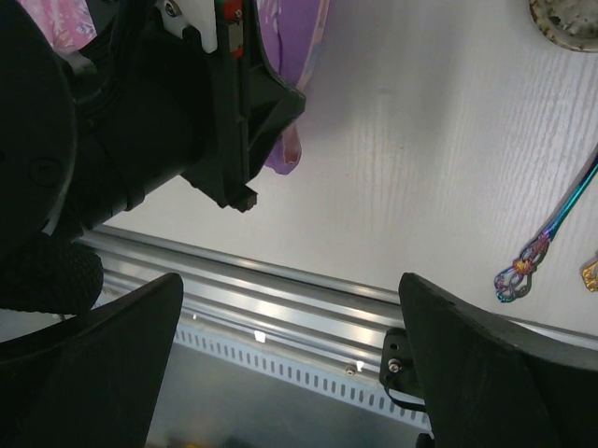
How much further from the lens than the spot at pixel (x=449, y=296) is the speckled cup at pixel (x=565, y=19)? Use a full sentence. Behind the spot at pixel (x=449, y=296), at a greater camera distance, sits the speckled cup at pixel (x=565, y=19), by 10 centimetres.
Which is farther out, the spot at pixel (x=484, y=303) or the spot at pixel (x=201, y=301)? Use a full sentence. Between the spot at pixel (x=484, y=303) and the spot at pixel (x=201, y=301), the one lying at greater depth is the spot at pixel (x=201, y=301).
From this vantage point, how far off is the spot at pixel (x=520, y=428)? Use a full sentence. The spot at pixel (x=520, y=428) is at a depth of 7 centimetres.
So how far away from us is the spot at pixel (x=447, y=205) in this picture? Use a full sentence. The spot at pixel (x=447, y=205) is at a depth of 29 centimetres.
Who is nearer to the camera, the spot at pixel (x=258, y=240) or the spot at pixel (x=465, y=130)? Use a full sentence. Between the spot at pixel (x=465, y=130) and the spot at pixel (x=258, y=240), the nearer to the camera turns out to be the spot at pixel (x=465, y=130).
